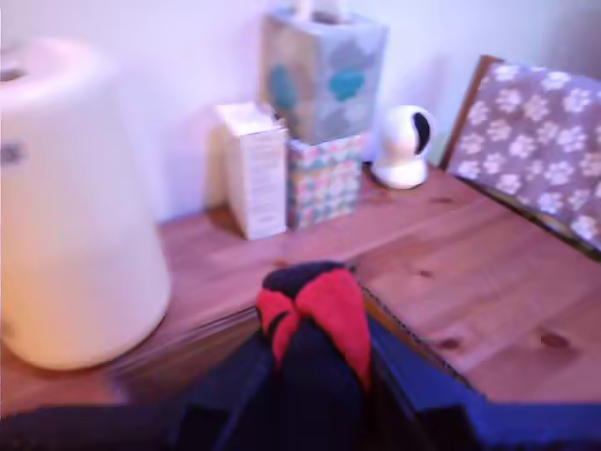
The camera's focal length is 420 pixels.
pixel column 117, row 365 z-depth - 402 mm
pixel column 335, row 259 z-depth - 522 mm
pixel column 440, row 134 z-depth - 745 mm
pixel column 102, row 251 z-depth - 326 mm
